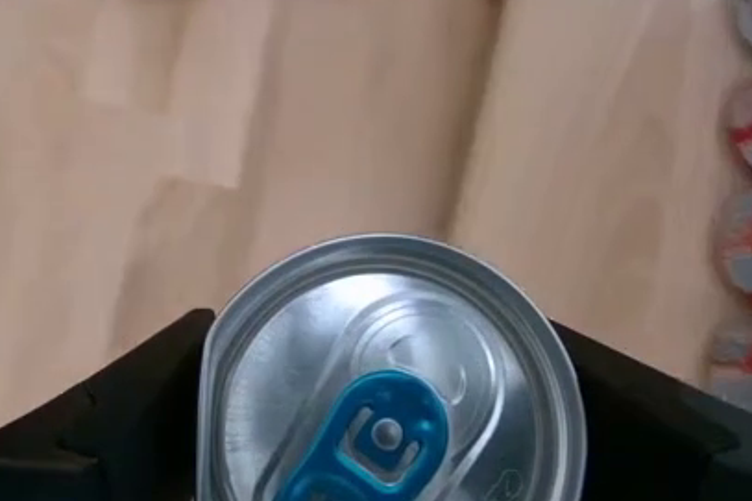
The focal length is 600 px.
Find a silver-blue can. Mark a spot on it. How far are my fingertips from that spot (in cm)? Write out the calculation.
Where the fingertips would meet: pixel (368, 330), depth: about 10.9 cm
Silver-blue can: pixel (394, 418), depth: about 7.6 cm
Forward = object depth - fingertip depth = 7.6 - 10.9 = -3.3 cm
Right of the fingertips: about 0.0 cm
Down from the fingertips: about 0.6 cm
Total distance = sqrt(forward^2 + right^2 + down^2) = sqrt((-3.3)^2 + 0.0^2 + 0.6^2) = 3.4 cm
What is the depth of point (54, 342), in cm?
29.1
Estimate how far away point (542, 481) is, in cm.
7.5
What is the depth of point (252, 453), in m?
0.077
